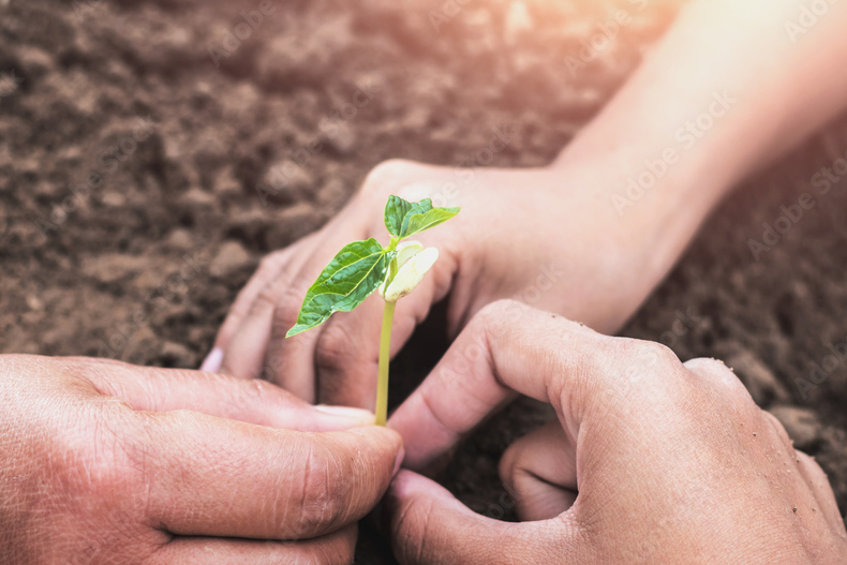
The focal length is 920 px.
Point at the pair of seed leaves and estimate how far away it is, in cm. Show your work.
Position in the image: (374, 265)
Edges: (286, 336), (460, 209)
Apparent size = √((460 - 286)² + (336 - 209)²) = 215 px
Physical size ≈ 5.0 cm
Depth = focal length · physical size / apparent size = 920 · 5.0 / 215 = 21.4 cm
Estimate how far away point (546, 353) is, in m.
0.226
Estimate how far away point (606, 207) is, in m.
0.289
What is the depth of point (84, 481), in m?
0.210
